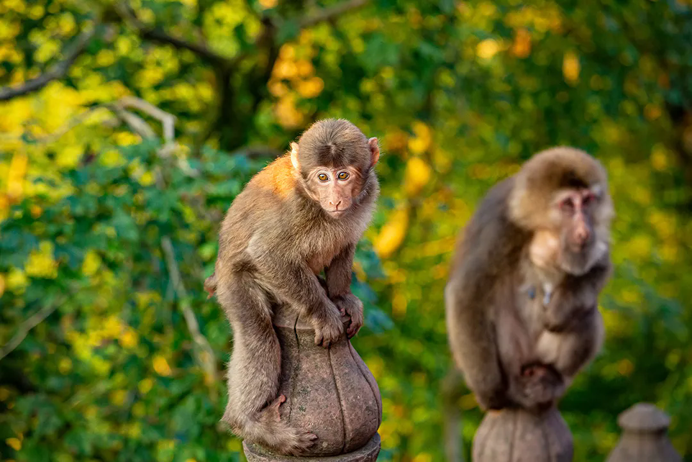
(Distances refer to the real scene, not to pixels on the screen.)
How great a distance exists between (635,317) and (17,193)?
4.61 meters

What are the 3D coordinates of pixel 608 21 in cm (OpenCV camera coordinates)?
(163, -130, 477)

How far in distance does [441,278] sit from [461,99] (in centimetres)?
196

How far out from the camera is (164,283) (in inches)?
131

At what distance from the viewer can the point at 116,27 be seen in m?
4.77

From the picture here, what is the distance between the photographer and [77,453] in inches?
157

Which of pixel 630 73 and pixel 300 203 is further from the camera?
pixel 630 73

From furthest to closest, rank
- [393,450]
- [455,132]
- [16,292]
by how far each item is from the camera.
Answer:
[455,132], [16,292], [393,450]

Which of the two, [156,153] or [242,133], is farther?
[242,133]

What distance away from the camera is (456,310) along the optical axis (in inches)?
136

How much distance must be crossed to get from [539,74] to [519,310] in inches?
102

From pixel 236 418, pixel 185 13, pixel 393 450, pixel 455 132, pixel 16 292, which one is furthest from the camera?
pixel 455 132

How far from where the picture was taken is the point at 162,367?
4.72 m

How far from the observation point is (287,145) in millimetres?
5168

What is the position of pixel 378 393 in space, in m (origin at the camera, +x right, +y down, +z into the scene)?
(0.08, 0.39, 1.86)

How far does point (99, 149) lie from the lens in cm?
408

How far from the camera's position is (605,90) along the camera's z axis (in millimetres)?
5395

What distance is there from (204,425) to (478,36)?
113 inches

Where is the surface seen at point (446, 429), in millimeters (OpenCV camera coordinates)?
(905, 1791, 6953)

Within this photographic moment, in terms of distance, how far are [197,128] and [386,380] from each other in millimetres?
2373

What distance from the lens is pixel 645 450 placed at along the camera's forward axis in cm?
348

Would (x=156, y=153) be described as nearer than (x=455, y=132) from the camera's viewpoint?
Yes

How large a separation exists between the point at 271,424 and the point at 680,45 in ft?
14.4
